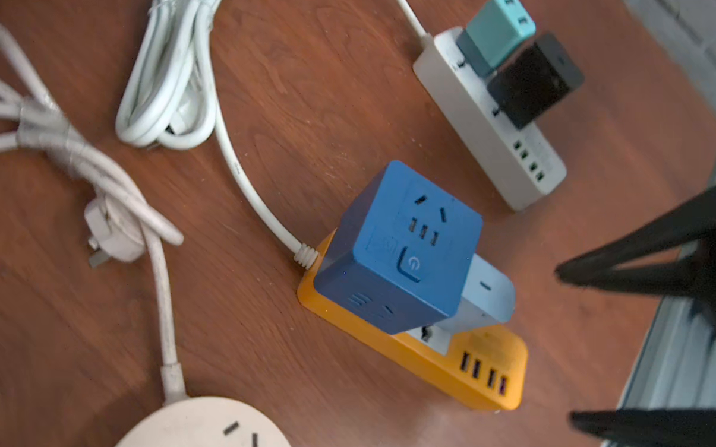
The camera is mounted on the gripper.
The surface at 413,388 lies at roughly 26.7 cm from the camera.
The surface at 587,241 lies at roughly 40.4 cm from the camera.
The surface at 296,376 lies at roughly 23.4 cm from the camera.
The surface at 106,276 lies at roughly 20.5 cm from the camera.
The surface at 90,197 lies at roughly 21.5 cm from the camera.
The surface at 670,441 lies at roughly 17.9 cm from the camera.
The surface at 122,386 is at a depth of 19.0 cm.
